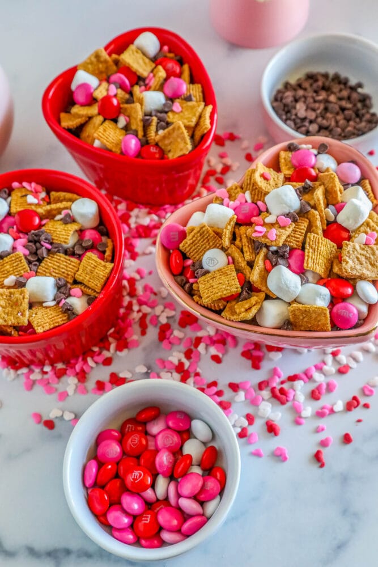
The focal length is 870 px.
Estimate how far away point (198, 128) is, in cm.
46.0
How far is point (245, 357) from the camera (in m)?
0.457
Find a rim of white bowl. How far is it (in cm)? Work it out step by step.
Pixel: (86, 440)
Edges: (76, 521), (219, 407)
Span in the image = sqrt((219 - 76)**2 + (521 - 407)**2) = 183 px
Actual span ~ 8.4 cm
Distance = focal length * actual span / span in the image = 870 * 8.4 / 183 = 39.9 cm
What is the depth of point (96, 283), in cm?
42.6
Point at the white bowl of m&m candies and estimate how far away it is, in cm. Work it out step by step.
Pixel: (151, 469)
Edges: (100, 546), (200, 393)
Span in the image = sqrt((200 - 100)**2 + (546 - 393)**2) = 183 px
Actual span ~ 8.7 cm
Distance = focal length * actual span / span in the image = 870 * 8.7 / 183 = 41.4 cm
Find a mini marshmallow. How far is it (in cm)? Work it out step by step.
Pixel: (284, 283)
Edges: (271, 270), (296, 296)
Span in the image = sqrt((296 - 271)**2 + (296 - 270)**2) = 36 px
Actual span ~ 1.7 cm
Distance = focal length * actual span / span in the image = 870 * 1.7 / 36 = 41.1 cm
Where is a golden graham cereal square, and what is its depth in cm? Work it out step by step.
Pixel: (219, 284)
Edges: (200, 293), (236, 275)
Span in the image = sqrt((236 - 200)**2 + (293 - 275)**2) = 40 px
Actual span ~ 1.9 cm
Distance = focal length * actual span / span in the image = 870 * 1.9 / 40 = 41.3 cm
